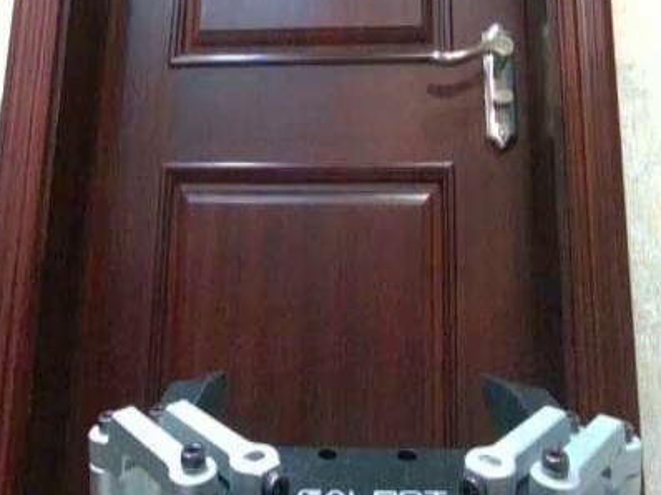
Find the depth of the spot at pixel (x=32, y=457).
732 mm.
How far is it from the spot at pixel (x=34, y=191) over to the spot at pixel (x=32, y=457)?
269 mm.
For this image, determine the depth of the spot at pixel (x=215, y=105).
851 mm.
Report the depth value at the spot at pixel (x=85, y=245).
828 mm.
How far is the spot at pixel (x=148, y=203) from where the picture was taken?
838 mm.
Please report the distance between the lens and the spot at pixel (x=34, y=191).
738 mm.
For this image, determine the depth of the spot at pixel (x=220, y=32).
866 mm.
